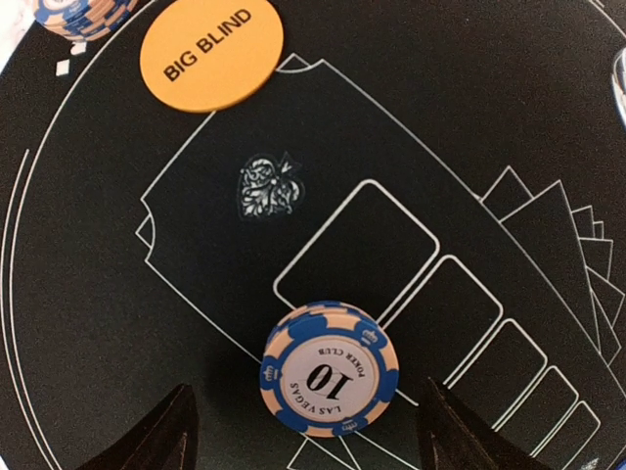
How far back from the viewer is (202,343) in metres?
0.102

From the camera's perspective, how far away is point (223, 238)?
10.1 centimetres

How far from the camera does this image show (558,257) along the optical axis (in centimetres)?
10.2

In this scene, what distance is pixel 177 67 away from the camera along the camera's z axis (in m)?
0.096

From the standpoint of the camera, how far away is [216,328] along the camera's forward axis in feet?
0.333

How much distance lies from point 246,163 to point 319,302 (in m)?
0.048

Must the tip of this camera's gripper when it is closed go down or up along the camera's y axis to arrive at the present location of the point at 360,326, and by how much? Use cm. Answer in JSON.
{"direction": "up", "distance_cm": 2.6}

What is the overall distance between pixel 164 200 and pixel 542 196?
131 mm

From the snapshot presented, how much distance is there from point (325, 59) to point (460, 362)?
112mm

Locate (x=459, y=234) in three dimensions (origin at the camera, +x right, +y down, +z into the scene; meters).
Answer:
(0.050, 0.001, 0.102)

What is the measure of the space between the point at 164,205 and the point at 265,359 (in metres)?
0.056

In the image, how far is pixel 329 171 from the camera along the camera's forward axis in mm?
101

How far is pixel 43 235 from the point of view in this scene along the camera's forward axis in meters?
0.100

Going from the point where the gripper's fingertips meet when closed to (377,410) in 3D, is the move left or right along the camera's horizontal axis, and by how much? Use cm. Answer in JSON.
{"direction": "right", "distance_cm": 2.0}

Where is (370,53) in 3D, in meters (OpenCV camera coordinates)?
(0.022, -0.059, 0.100)

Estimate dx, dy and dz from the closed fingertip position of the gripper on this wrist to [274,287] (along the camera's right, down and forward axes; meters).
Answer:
(-0.010, -0.035, 0.008)

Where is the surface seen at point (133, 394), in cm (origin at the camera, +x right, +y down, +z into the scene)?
(-6.2, 5.8, 10.2)

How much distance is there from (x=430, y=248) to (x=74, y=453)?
169mm

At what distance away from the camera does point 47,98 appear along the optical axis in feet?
0.323

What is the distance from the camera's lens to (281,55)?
9.9 cm

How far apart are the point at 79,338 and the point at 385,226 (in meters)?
0.115

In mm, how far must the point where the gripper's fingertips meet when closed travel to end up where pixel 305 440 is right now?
22
